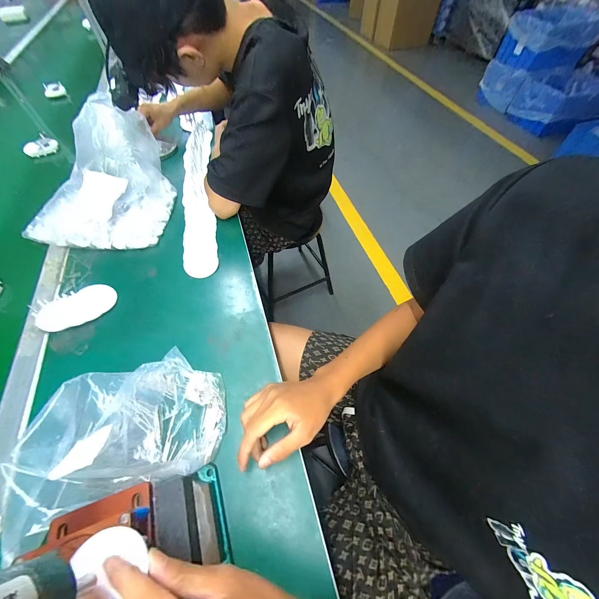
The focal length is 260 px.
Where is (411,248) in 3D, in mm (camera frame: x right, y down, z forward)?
(178, -80, 408)

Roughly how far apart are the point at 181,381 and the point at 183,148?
0.707 meters

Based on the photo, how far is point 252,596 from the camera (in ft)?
0.633

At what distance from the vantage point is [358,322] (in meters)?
1.345

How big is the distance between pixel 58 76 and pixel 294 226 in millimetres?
1214

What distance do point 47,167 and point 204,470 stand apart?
92.1cm

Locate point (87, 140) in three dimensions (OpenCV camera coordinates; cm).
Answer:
(-41.8, -31.4, 50.8)

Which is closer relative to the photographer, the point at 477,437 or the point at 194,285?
the point at 477,437

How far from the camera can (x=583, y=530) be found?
161 millimetres

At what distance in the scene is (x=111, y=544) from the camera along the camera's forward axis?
0.203 metres

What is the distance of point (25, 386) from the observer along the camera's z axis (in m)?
0.367

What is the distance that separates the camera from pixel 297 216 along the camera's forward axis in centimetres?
82.8

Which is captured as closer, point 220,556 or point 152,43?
point 220,556

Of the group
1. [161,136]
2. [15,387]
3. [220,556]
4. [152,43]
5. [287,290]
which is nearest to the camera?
[220,556]

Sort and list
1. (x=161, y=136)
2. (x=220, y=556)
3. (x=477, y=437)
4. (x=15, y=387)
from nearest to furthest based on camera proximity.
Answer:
(x=477, y=437) < (x=220, y=556) < (x=15, y=387) < (x=161, y=136)

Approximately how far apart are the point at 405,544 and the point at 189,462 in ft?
1.178

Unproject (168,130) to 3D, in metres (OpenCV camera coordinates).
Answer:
(-0.375, -0.483, 0.737)

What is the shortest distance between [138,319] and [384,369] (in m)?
0.423

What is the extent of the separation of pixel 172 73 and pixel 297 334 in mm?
564

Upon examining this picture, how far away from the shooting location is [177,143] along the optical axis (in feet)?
2.467

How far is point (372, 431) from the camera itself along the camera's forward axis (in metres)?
0.464

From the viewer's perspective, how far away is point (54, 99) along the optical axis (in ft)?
3.083

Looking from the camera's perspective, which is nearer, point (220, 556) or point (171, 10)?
point (220, 556)
